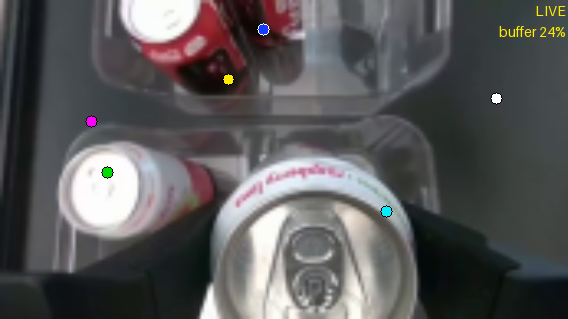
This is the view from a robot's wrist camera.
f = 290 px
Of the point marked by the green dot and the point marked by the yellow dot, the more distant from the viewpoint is the point marked by the yellow dot.
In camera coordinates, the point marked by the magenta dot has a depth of 33.1 centimetres.
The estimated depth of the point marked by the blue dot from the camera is 27.3 centimetres.
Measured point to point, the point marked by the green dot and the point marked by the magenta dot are 19.7 centimetres apart.
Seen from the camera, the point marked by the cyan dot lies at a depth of 8.4 centimetres.
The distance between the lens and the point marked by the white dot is 28.6 centimetres.
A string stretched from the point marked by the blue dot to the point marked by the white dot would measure 24.2 centimetres.
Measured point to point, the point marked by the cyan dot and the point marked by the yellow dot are 20.6 centimetres apart.
